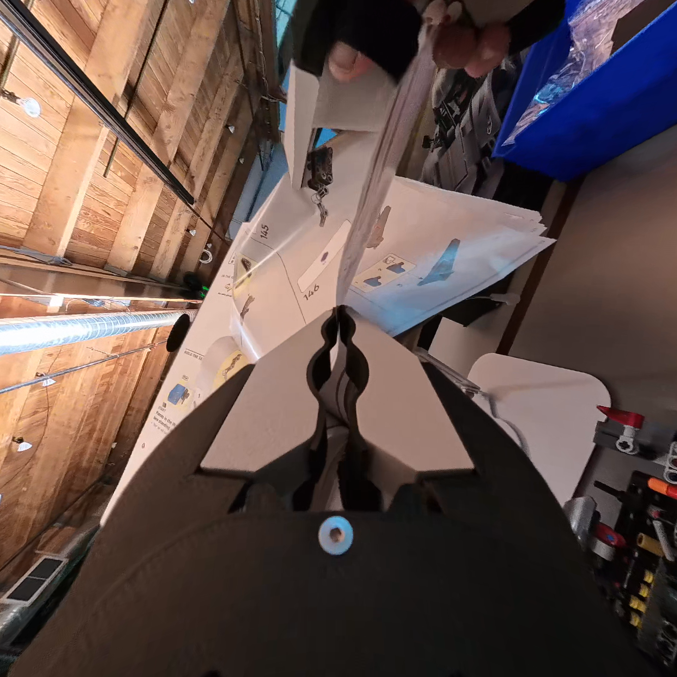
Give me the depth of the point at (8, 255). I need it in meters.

about 2.356 meters

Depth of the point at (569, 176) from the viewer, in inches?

about 13.6 inches

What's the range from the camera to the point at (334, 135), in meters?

about 0.193 meters

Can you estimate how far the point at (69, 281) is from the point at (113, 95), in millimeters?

about 1845 millimeters

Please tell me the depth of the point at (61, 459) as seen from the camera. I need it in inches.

about 158.8 inches

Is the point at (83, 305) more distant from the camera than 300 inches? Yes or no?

no

